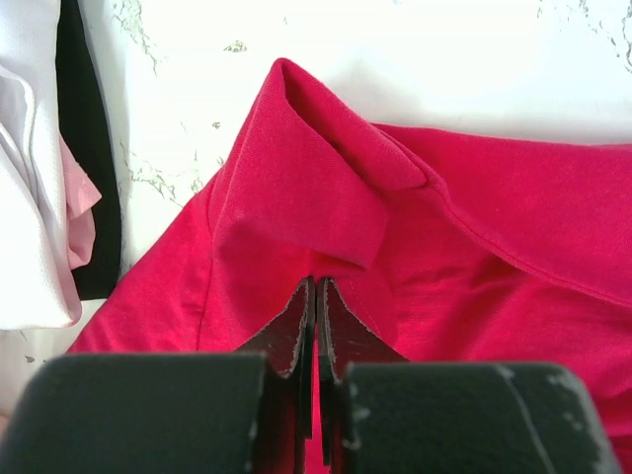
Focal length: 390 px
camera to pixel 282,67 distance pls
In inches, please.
5.3 inches, roughly.
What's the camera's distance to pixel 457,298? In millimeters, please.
Roughly 172 millimeters from the viewpoint.
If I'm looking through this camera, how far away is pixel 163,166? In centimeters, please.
The depth is 20.3 centimeters.
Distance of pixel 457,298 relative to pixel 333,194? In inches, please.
Estimated: 3.1 inches.
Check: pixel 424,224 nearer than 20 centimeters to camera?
yes
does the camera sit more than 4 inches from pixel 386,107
yes
